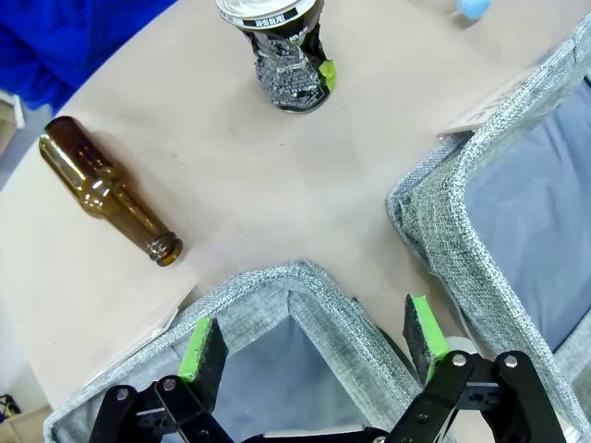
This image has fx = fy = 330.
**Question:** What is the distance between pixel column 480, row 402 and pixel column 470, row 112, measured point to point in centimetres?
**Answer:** 23.4 centimetres.

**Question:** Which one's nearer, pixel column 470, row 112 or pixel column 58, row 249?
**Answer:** Pixel column 470, row 112.

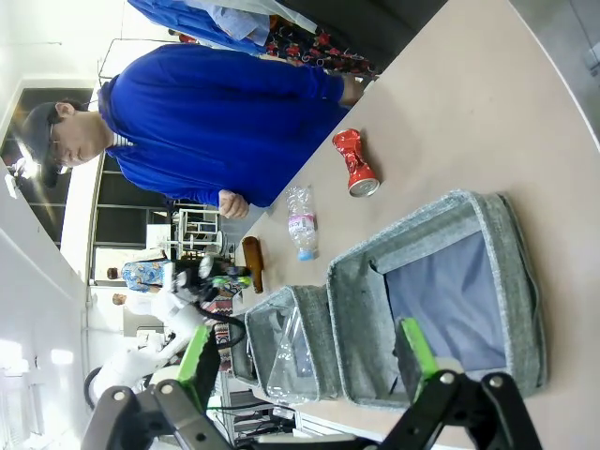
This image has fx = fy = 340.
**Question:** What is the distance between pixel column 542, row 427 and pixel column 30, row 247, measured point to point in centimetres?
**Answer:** 404.3 centimetres.

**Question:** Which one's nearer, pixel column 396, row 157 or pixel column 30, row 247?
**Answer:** Pixel column 396, row 157.

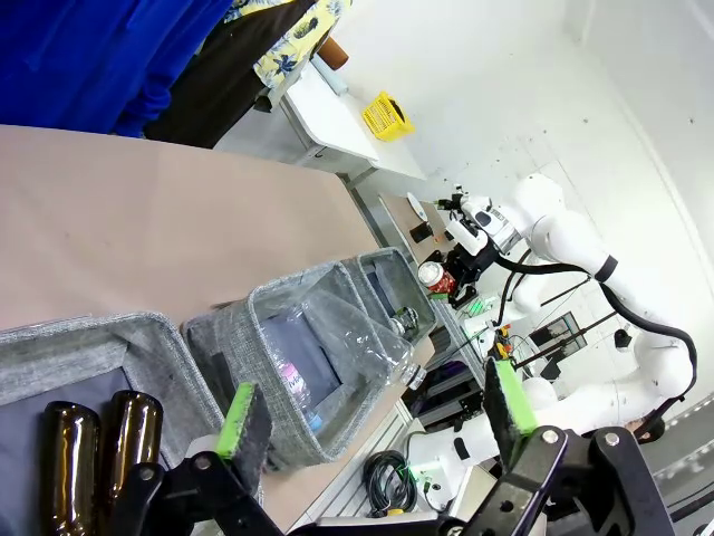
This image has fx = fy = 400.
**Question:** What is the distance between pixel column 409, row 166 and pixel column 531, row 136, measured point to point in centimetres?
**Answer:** 127.2 centimetres.

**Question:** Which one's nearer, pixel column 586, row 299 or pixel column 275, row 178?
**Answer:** Pixel column 275, row 178.

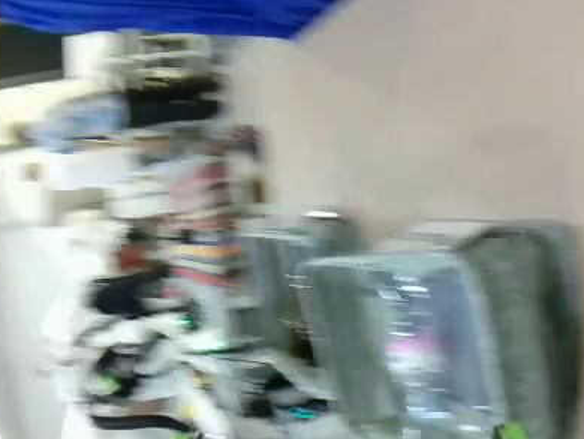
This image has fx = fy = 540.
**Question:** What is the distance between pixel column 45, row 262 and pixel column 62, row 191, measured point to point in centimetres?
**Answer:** 86.3 centimetres.

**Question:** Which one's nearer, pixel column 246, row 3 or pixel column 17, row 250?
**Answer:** Pixel column 246, row 3.

